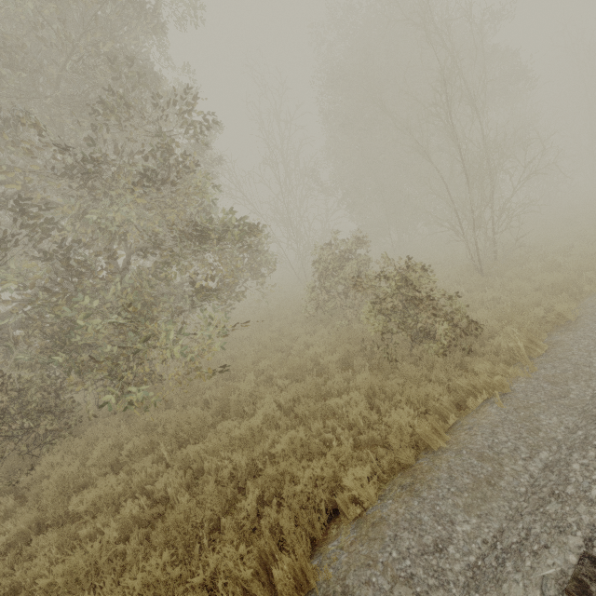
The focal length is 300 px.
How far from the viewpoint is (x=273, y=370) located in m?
8.85

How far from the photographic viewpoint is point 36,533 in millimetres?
5211

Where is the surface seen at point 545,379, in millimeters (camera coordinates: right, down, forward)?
(3925, 1293, 4730)

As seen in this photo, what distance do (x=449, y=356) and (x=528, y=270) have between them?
549 cm

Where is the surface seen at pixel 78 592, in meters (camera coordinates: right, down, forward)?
(-2.78, 3.74, 3.78)

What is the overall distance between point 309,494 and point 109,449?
479 centimetres

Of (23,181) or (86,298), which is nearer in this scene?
(86,298)

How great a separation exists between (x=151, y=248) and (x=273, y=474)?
21.6 ft

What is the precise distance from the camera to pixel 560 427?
3809 millimetres

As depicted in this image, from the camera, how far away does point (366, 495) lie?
3.85 m

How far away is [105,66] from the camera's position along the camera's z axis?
268 inches

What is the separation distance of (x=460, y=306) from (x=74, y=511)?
810 centimetres

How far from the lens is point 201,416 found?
694 cm

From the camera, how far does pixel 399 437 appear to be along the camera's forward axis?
440 centimetres

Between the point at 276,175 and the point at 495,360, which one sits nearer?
the point at 495,360

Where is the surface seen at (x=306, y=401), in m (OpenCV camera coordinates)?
(0.19, 2.22, 6.38)

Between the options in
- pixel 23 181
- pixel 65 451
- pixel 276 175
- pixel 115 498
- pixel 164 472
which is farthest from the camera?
pixel 276 175

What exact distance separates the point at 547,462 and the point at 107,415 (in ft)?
33.4

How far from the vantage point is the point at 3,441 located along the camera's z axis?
20.9ft

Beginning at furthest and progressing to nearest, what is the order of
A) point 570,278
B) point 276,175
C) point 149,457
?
point 276,175 > point 570,278 > point 149,457

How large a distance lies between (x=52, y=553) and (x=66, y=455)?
2528 millimetres

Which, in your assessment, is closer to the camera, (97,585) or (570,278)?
(97,585)

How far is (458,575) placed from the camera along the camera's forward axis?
8.67 ft
